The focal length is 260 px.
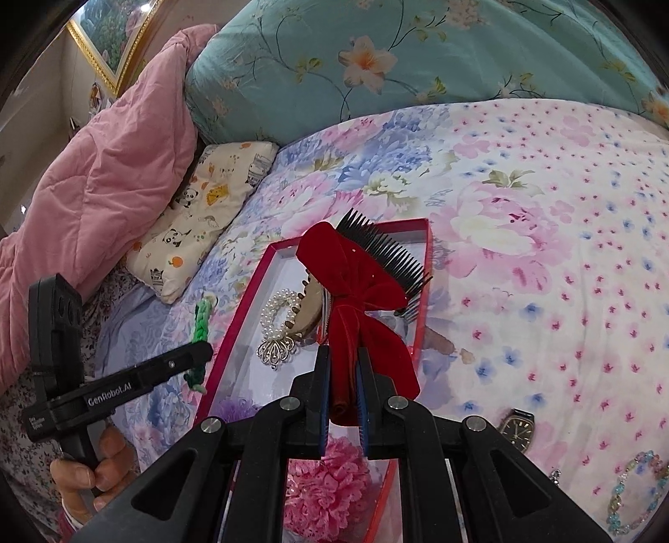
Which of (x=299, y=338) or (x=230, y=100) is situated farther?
(x=230, y=100)

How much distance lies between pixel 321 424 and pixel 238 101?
2.124 ft

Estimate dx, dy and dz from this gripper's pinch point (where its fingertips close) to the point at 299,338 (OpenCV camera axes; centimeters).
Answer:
(-4.1, 1.5, 11.9)

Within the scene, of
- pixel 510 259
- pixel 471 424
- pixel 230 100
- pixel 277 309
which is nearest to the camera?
pixel 471 424

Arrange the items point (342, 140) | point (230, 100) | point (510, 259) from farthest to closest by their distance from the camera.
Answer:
point (230, 100)
point (342, 140)
point (510, 259)

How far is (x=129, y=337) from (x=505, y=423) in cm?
66.5

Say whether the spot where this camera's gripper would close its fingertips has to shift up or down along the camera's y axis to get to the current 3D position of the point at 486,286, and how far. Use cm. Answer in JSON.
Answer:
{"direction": "up", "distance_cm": 3.6}

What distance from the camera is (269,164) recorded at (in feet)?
1.809

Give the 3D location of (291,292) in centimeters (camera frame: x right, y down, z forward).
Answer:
(-5.5, 0.7, 28.5)

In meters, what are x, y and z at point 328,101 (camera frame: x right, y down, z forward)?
(-0.023, -0.355, 0.403)

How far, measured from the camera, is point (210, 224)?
502 mm

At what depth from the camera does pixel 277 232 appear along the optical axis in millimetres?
396

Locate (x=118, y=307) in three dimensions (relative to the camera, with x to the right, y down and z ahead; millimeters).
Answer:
(-544, 54, 457)

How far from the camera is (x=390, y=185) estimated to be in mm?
324

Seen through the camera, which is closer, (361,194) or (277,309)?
(277,309)

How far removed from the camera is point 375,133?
375 millimetres

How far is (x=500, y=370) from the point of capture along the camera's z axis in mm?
157

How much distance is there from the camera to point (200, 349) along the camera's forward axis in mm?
178

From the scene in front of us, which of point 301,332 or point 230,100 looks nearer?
point 301,332

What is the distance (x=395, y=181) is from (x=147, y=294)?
0.580 m

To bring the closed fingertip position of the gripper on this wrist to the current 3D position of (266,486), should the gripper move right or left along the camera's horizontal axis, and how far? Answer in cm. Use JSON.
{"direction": "left", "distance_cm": 1.9}

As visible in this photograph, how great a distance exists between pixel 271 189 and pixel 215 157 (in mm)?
228

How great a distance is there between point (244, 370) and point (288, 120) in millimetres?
502

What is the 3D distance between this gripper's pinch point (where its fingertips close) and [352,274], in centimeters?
5.3

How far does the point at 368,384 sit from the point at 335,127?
0.482m

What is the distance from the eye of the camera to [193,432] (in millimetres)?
62

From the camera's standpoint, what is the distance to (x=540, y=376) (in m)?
0.138
